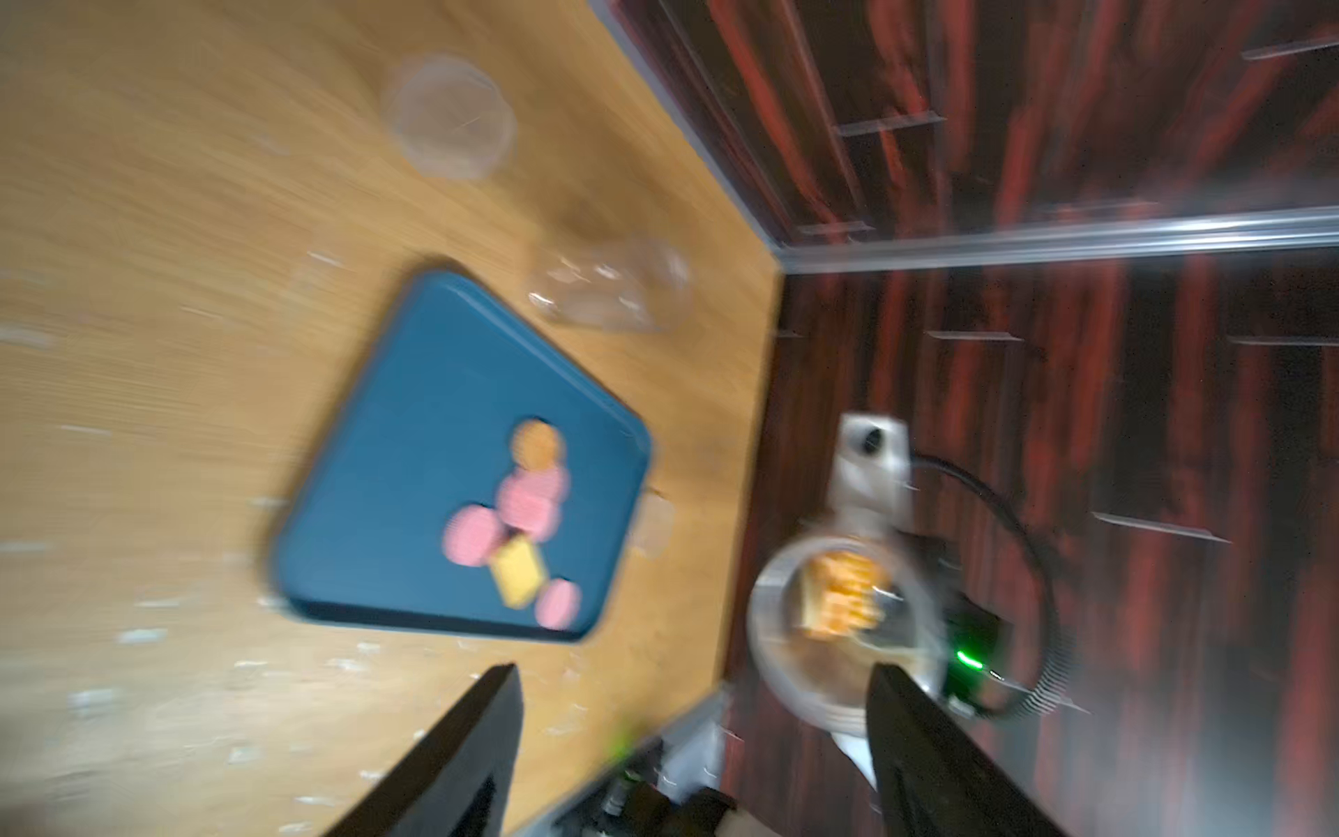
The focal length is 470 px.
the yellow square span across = 4.2 centimeters
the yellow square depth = 39.4 centimeters
